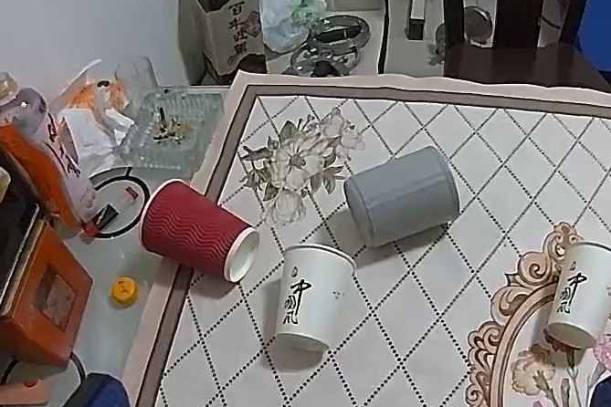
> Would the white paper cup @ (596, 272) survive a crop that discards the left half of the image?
yes
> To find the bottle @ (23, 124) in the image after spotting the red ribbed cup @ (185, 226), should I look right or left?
left
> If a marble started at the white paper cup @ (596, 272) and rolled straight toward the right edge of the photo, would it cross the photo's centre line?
no
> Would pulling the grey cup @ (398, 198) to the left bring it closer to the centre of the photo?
yes
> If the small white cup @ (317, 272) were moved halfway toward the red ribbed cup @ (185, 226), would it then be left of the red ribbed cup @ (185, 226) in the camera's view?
no
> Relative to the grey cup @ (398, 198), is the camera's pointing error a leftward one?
yes
